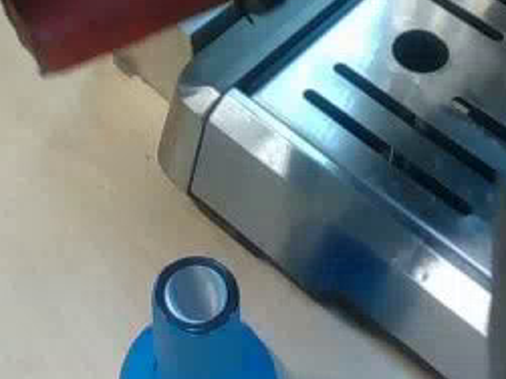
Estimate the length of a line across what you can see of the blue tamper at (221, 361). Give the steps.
True span ≈ 4.8 cm
Edge pixels: (123, 361), (275, 361)
Span in the image = 275 − 123 = 152 px
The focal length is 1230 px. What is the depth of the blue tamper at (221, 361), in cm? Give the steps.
Depth = focal length × true span ÷ span in the image = 1230 × 4.8 ÷ 152 = 38.8 cm
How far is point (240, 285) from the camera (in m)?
0.42
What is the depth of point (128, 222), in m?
0.44
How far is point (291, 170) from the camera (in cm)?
39.2
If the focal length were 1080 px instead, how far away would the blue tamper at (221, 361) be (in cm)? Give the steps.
Depth = focal length × true span ÷ span in the image = 1080 × 4.8 ÷ 152 = 34.1 cm
